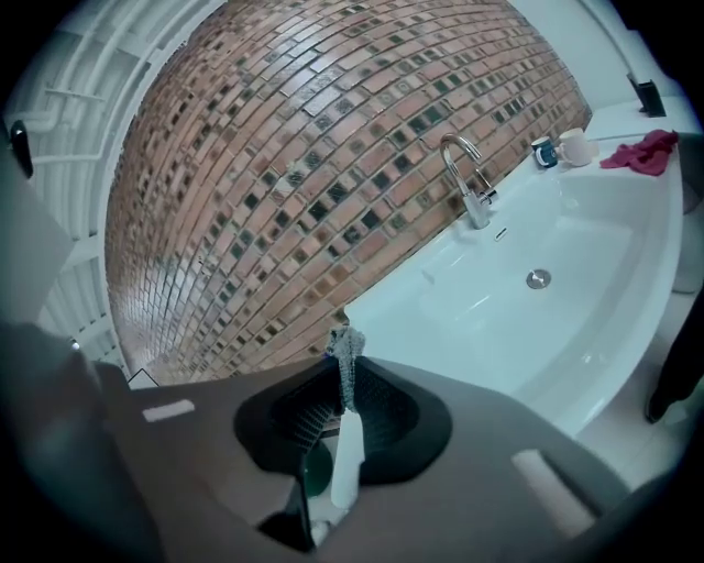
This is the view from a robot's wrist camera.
the surface at (334, 158) camera distance - 40 centimeters
range to the surface at (305, 345) - 65 centimeters
closer to viewer the surface at (256, 250) vs the surface at (348, 322) - the surface at (256, 250)
the surface at (215, 163) ↔ the surface at (321, 165) distance - 38 centimeters
depth reading for the surface at (215, 163) - 40 centimeters
the surface at (321, 165) or the surface at (288, 253) farther away - the surface at (288, 253)
3D distance between the surface at (305, 345) and the surface at (348, 322) - 22 centimeters
the surface at (288, 253) / the surface at (334, 158) distance - 31 centimeters
